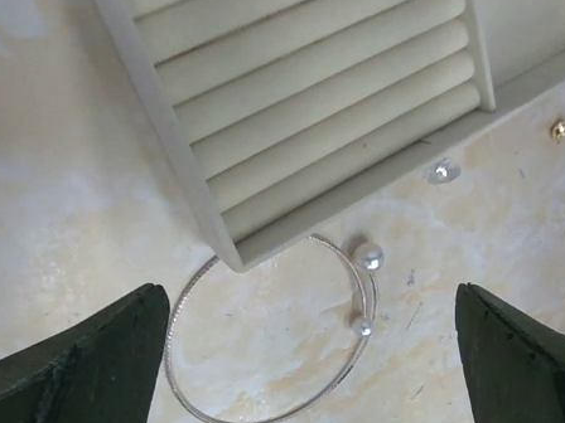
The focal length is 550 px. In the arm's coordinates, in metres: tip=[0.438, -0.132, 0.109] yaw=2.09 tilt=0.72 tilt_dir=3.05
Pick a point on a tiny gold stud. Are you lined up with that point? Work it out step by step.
Tiny gold stud: at (558, 132)
Going straight down, the gripper lands at: (230, 233)
Offset right in the picture: about 0.212 m
Offset up in the picture: about 0.023 m
Picture right, in the arm's axes = (cos(yaw), sin(yaw)) = (cos(2.09), sin(2.09)) = (-0.496, 0.868)
Picture up, in the arm's axes = (-sin(yaw), cos(yaw)) = (-0.868, -0.496)
Move = offset right * picture right + offset up * picture up = 0.212 * (-0.496, 0.868) + 0.023 * (-0.868, -0.496) = (-0.125, 0.173) m
Target = tip + move = (0.438, -0.132) + (-0.125, 0.173) = (0.313, 0.041) m
Distance to move = sqrt((-0.125)^2 + 0.173^2) = 0.213 m
Lined up (within 0.02 m)? 0.213 >= 0.02, so no
